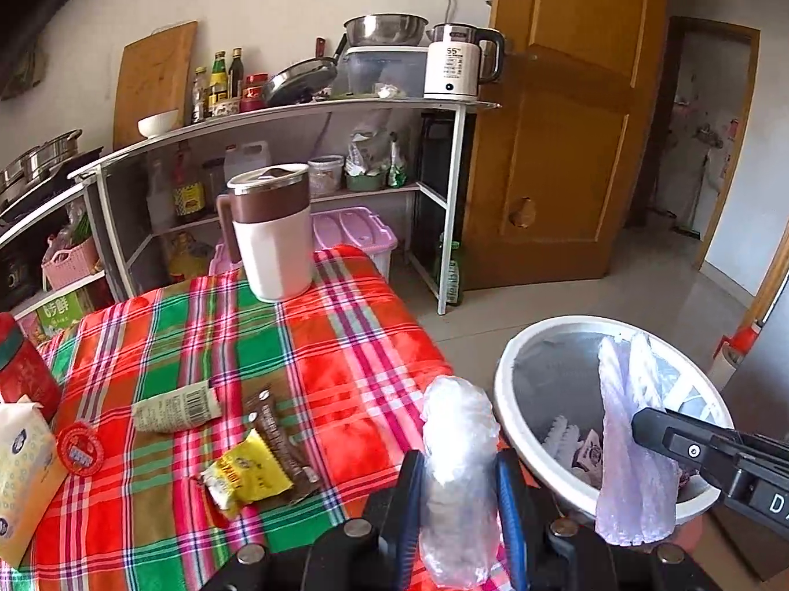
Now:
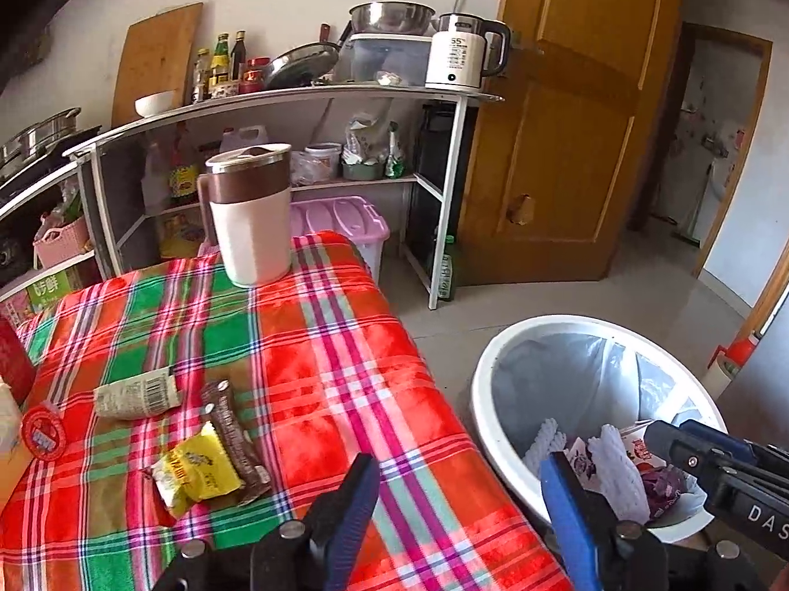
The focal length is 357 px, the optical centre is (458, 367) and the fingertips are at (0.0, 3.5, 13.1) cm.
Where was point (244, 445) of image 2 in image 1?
[290, 449]
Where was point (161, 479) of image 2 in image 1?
[213, 484]
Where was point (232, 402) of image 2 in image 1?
[275, 410]
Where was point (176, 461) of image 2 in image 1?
[227, 467]
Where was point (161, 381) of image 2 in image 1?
[200, 394]
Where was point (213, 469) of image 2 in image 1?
[263, 472]
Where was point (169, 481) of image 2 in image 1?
[222, 486]
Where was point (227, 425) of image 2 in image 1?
[272, 431]
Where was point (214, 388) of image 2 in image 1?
[256, 397]
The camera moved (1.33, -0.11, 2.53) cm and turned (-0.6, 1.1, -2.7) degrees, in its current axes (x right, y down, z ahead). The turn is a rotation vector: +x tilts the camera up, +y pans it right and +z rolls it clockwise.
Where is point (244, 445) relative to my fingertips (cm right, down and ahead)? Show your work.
In image 1: (290, 449)
Lens distortion: too large to triangulate
Depth: about 18.7 cm
Right of the camera: about -13.1 cm
Down from the camera: about 4.8 cm
Offset = (right, down, depth) - fingertips = (-13.1, 4.8, 18.7) - (0.0, 3.5, 13.1) = (-13.1, 1.3, 5.6) cm
Would closing now pinch that exact spot? no
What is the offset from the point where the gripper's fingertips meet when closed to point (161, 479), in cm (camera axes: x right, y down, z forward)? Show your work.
In image 1: (213, 484)
Lens distortion: too large to triangulate
Depth: about 13.8 cm
Right of the camera: about -16.3 cm
Down from the camera: about 6.2 cm
Offset = (right, down, depth) - fingertips = (-16.3, 6.2, 13.8) - (0.0, 3.5, 13.1) = (-16.3, 2.7, 0.7) cm
Would closing now pinch that exact spot? no
